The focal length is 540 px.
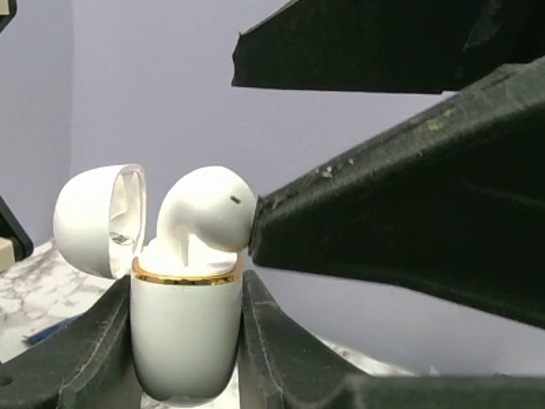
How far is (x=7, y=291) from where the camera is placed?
2.470 feet

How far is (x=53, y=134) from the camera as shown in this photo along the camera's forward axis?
0.87 m

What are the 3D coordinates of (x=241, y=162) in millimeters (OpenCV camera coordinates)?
(-47, -62, 800)

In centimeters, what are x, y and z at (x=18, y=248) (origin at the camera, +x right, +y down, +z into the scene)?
(-22.1, 3.8, 44.2)

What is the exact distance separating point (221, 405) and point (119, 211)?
546mm

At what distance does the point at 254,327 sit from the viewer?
10.0 cm

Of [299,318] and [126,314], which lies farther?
[299,318]

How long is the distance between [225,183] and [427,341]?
0.74m

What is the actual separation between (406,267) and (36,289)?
77.8cm

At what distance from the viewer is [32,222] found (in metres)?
0.88

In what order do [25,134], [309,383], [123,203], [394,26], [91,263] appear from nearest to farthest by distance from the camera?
[309,383] < [91,263] < [123,203] < [394,26] < [25,134]

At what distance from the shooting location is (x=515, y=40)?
156 millimetres

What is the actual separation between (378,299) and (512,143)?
28.28 inches

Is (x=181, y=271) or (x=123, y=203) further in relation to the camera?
(x=123, y=203)

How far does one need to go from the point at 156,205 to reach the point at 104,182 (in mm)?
791

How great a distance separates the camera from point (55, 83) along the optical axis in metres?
0.85

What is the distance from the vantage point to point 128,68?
828 millimetres

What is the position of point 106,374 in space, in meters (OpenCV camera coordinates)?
(-0.027, 0.028, 0.084)

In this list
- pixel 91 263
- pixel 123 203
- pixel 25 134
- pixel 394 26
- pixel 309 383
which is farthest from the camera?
pixel 25 134

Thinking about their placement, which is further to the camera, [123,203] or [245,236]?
[123,203]

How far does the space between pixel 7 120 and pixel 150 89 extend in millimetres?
223

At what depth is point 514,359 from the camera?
2.418 feet

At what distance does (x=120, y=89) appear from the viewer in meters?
0.84
